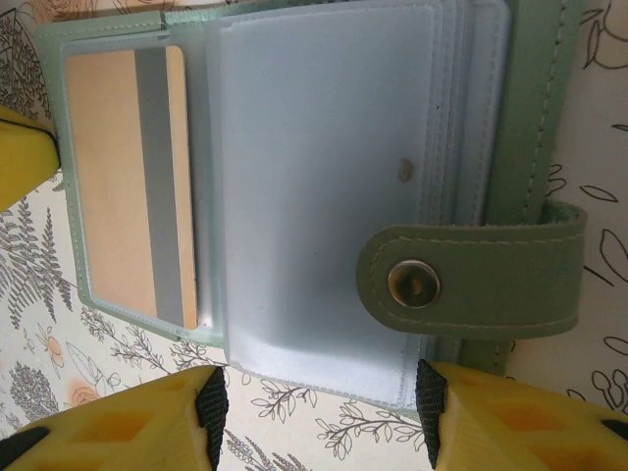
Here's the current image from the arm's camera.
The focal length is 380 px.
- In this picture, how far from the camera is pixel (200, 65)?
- 10.0 centimeters
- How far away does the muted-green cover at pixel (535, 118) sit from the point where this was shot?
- 7.3 centimeters
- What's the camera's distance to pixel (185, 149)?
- 10.9 centimeters
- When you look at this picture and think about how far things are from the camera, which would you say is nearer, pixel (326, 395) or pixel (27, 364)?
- pixel (326, 395)
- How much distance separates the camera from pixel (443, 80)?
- 7.4 centimeters
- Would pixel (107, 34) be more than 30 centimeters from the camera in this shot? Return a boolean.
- false
